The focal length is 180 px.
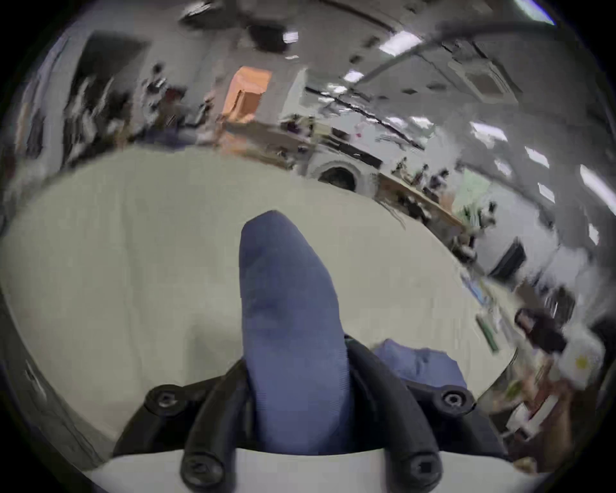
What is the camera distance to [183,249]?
274 mm

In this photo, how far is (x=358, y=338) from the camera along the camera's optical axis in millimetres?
264

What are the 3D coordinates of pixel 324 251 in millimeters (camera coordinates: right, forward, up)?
(40, 435, -10)

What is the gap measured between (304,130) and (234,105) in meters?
4.530

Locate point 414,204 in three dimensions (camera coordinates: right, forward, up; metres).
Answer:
(2.599, 3.910, 1.033)

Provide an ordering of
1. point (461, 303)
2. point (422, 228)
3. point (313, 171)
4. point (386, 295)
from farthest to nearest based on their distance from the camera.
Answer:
point (313, 171), point (422, 228), point (461, 303), point (386, 295)

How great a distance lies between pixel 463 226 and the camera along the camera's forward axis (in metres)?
1.717

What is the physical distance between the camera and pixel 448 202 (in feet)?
6.837

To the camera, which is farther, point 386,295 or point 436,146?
point 436,146

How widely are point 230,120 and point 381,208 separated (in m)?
1.359

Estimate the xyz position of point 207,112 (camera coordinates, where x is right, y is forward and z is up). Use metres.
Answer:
(-1.910, 2.501, 2.559)

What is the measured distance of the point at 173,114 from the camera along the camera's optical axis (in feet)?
8.236

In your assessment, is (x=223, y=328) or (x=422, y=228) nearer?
(x=223, y=328)

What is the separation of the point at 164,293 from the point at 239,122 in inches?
58.57

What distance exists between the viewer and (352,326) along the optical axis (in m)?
0.281

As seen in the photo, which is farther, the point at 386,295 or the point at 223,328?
the point at 386,295

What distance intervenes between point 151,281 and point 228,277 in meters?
0.125

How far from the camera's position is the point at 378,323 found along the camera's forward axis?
30.5 centimetres

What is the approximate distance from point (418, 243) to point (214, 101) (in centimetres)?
673.9

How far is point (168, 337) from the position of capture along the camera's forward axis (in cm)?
16.0

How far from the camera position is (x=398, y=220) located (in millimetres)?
938

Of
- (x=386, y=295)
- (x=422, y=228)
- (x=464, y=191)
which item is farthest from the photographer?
(x=464, y=191)

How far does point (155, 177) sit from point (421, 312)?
0.838 meters
